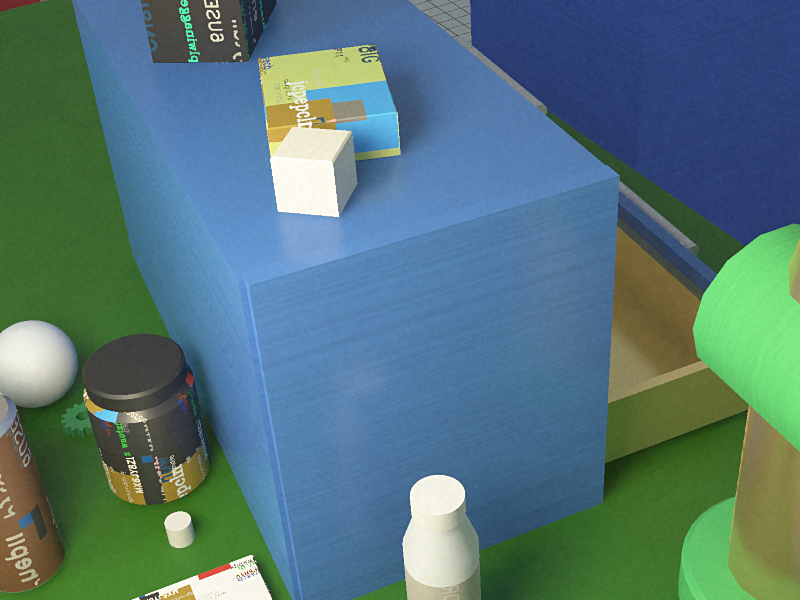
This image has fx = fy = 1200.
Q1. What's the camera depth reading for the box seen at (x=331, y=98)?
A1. 68.9 centimeters

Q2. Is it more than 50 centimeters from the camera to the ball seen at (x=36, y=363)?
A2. yes

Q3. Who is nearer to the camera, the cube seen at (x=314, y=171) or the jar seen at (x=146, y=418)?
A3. the cube

